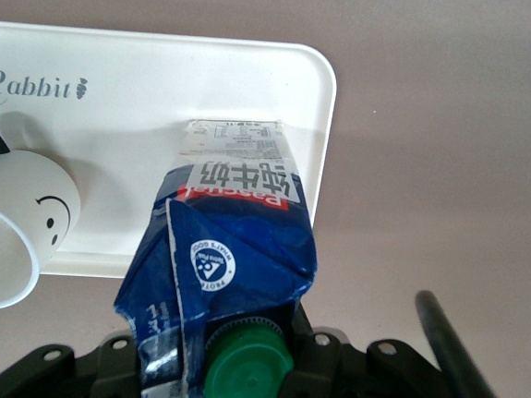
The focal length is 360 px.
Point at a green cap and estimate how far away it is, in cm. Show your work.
Position in the image: (247, 371)
Edges: (208, 359), (292, 359)
Span in pixels = 292 - 208 = 84 px
Real span: about 2.6 cm
Distance = focal length * real span / span in pixels = 360 * 2.6 / 84 = 11.1 cm
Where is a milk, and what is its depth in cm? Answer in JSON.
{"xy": [228, 250], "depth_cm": 11.8}
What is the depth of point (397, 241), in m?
0.34
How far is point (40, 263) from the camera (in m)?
0.24
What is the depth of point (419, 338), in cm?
40.5
